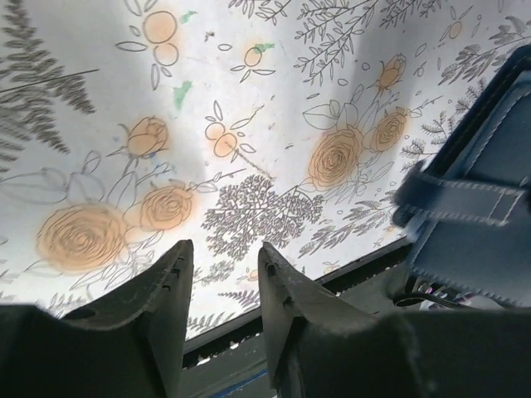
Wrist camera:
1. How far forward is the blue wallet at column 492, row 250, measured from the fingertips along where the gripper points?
0.8 centimeters
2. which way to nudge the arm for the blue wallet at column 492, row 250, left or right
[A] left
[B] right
[B] right
